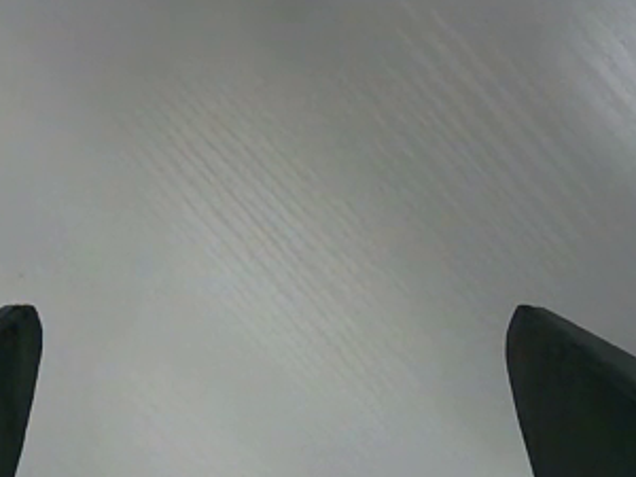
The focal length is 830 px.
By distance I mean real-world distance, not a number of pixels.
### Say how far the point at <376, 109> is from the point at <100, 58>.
Best guess: 7.6 cm.

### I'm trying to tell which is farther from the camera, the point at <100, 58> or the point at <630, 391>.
the point at <100, 58>

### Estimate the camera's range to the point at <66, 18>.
21.8 cm or so.

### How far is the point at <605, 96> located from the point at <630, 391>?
The distance is about 12.4 cm.

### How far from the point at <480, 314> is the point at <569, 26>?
I get 8.3 cm.

